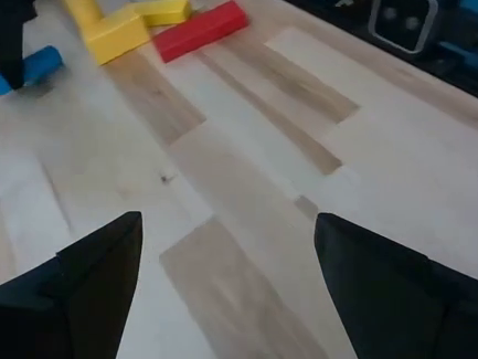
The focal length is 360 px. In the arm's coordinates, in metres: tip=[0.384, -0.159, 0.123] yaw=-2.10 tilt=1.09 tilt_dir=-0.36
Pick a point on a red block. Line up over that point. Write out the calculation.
Red block: pixel (218, 22)
Going straight down, the gripper lands at: (280, 330)
Gap right in the picture ≈ -0.013 m
Gap up in the picture ≈ 0.262 m
Picture right, in the arm's axes = (cos(yaw), sin(yaw)) = (cos(-2.10), sin(-2.10)) = (-0.505, -0.863)
Picture up, in the arm's axes = (-sin(yaw), cos(yaw)) = (0.863, -0.505)
Move = gap right * picture right + gap up * picture up = -0.013 * (-0.505, -0.863) + 0.262 * (0.863, -0.505) = (0.233, -0.121) m
Target = tip + move = (0.384, -0.159) + (0.233, -0.121) = (0.617, -0.280) m
Distance to move = sqrt(0.233^2 + (-0.121)^2) = 0.263 m
Lined up already (within 0.02 m)? 0.263 >= 0.02, so no
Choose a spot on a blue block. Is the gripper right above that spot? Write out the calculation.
Blue block: pixel (43, 62)
Going straight down, the gripper lands at: (280, 330)
Gap right in the picture ≈ -0.197 m
Gap up in the picture ≈ 0.265 m
Picture right, in the arm's axes = (cos(yaw), sin(yaw)) = (cos(-2.10), sin(-2.10)) = (-0.505, -0.863)
Picture up, in the arm's axes = (-sin(yaw), cos(yaw)) = (0.863, -0.505)
Move = gap right * picture right + gap up * picture up = -0.197 * (-0.505, -0.863) + 0.265 * (0.863, -0.505) = (0.328, 0.036) m
Target = tip + move = (0.384, -0.159) + (0.328, 0.036) = (0.712, -0.123) m
Distance to move = sqrt(0.328^2 + 0.036^2) = 0.330 m
Lined up (within 0.02 m)? 0.330 >= 0.02, so no
